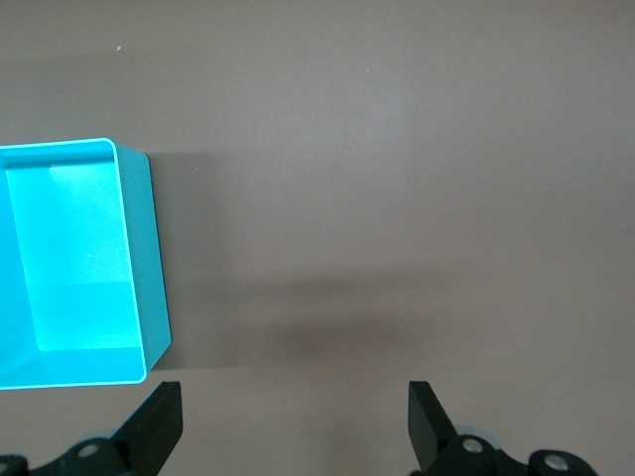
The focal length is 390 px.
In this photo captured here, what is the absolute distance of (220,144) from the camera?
21.89 inches

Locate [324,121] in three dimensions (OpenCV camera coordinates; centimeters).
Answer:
(0.6, -17.2, 54.6)

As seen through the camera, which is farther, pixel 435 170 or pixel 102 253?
pixel 102 253

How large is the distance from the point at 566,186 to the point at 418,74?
266 mm

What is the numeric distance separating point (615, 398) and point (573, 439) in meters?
0.092

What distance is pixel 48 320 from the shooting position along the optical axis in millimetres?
609

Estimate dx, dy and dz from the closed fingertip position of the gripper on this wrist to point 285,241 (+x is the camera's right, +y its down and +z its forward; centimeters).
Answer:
(-4.2, -6.3, 41.1)

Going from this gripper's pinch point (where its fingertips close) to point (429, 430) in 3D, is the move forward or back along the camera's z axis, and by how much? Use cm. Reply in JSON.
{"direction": "back", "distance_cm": 4.4}

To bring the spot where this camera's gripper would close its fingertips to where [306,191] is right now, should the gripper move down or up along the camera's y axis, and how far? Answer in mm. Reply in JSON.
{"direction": "up", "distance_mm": 136}

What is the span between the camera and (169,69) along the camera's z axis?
542mm

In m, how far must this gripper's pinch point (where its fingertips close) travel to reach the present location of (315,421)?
0.511

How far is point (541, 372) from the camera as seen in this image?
593mm

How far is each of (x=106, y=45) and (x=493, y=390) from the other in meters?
0.773

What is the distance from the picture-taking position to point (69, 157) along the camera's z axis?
1.793 feet

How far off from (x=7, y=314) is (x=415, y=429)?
0.654 meters

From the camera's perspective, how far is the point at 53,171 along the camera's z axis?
570 millimetres

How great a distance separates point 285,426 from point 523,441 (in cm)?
38.4

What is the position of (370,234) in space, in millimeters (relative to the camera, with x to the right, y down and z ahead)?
(74, -11, 569)

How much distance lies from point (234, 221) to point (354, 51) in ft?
0.970

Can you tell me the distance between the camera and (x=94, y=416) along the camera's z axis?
0.635 metres

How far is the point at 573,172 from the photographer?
54.4cm

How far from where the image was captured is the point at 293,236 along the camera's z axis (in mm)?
574

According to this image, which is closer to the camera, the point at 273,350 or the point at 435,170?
the point at 435,170

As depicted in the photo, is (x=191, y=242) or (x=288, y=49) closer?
(x=288, y=49)

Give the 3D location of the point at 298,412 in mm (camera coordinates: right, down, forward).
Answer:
(-36, 274, 619)
